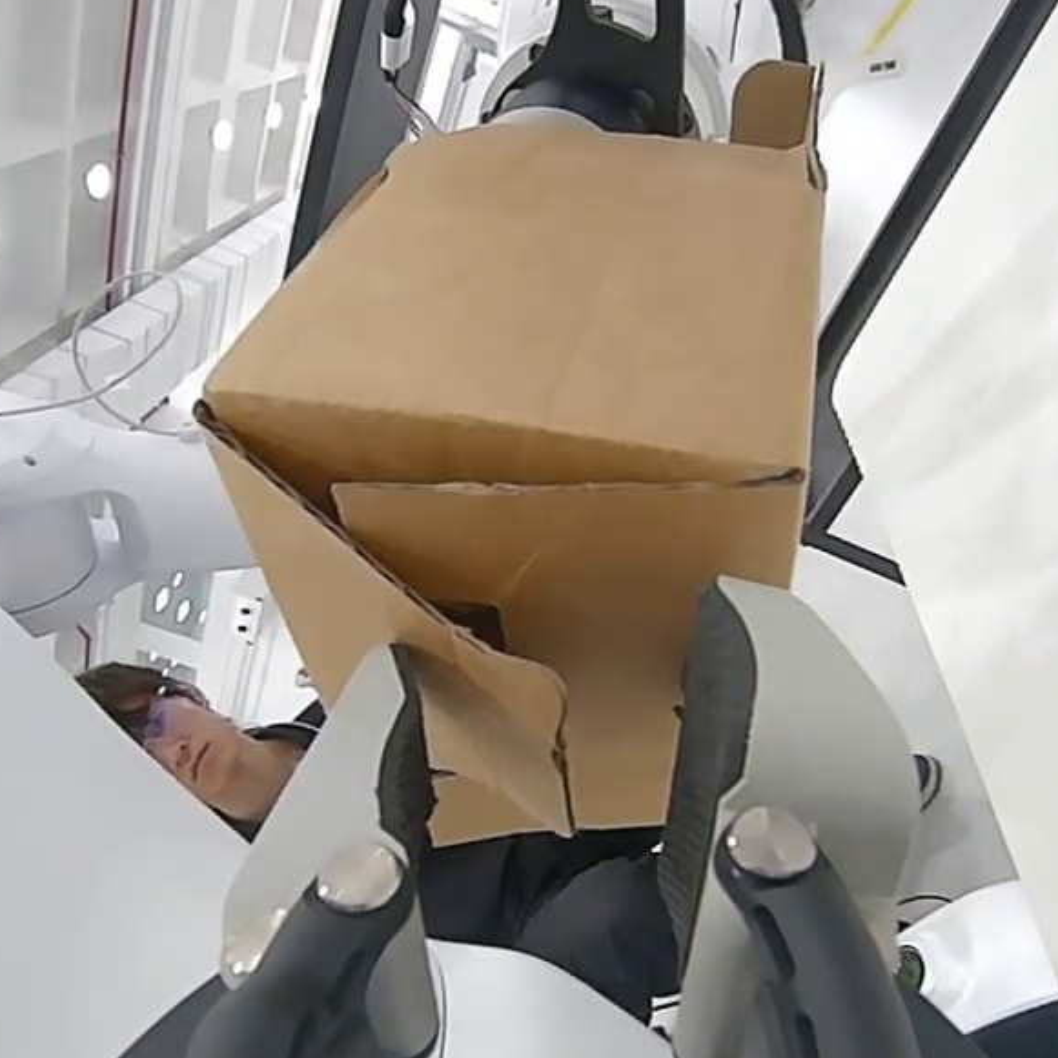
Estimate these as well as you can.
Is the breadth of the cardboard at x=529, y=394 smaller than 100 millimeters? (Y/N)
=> Y.
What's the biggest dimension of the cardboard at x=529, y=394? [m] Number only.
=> 0.132
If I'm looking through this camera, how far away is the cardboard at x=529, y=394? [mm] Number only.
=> 118
